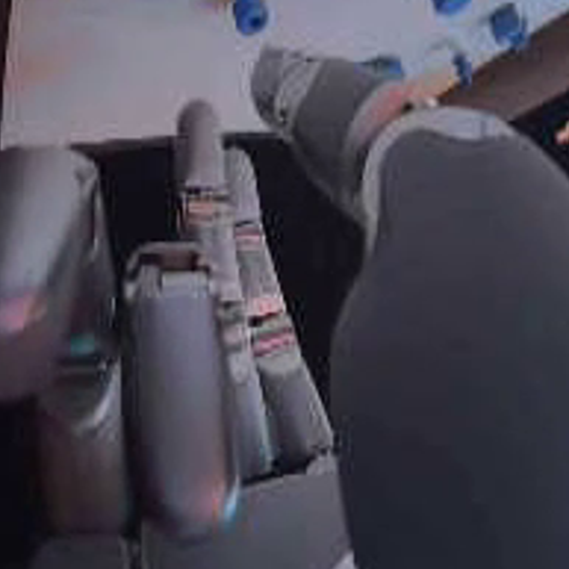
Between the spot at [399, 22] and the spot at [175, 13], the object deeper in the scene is the spot at [399, 22].
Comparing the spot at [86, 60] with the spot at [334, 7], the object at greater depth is the spot at [334, 7].
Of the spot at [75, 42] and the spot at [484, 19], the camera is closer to the spot at [75, 42].
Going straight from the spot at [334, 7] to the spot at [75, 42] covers 4.9 inches.
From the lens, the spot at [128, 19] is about 5.4 inches away.
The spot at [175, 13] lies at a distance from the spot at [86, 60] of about 1.7 inches.
